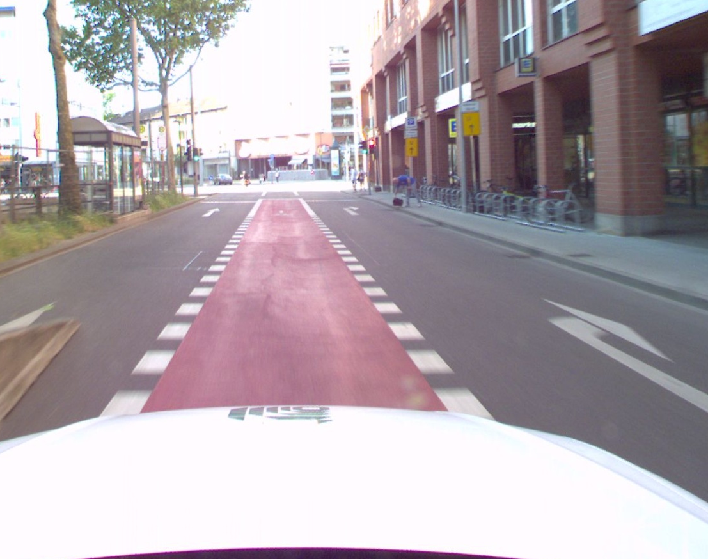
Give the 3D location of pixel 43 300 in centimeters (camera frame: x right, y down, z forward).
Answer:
(-375, 26, 717)

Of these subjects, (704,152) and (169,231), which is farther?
(704,152)

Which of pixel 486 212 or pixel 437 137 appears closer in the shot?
pixel 486 212

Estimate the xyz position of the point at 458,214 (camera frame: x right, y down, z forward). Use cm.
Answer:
(314, -207, 1974)

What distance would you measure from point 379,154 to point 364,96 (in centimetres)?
820

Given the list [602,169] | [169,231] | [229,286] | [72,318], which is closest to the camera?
[72,318]

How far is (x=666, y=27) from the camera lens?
1107cm

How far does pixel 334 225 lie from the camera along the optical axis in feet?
58.5

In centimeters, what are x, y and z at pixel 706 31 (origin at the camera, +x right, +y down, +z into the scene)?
(607, -432, 1115)

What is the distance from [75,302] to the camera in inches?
278

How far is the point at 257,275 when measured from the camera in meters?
9.23

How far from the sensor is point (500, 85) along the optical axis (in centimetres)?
1921

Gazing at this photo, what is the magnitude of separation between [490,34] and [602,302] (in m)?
14.1

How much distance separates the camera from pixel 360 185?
43.2 metres

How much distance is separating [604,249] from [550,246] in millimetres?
974

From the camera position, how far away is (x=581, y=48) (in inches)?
557

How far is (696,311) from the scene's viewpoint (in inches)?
287

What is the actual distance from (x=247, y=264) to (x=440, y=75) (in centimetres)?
1926

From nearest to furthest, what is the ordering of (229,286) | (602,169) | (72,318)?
(72,318) → (229,286) → (602,169)

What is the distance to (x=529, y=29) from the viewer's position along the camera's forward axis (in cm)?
1738

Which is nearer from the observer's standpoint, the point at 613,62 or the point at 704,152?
the point at 613,62

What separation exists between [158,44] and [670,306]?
2794 cm

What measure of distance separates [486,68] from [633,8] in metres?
7.63
